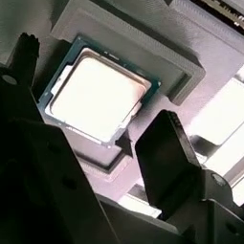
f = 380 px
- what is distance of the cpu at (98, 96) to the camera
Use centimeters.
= 14.6
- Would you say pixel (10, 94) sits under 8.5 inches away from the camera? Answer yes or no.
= yes
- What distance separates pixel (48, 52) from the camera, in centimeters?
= 14.8
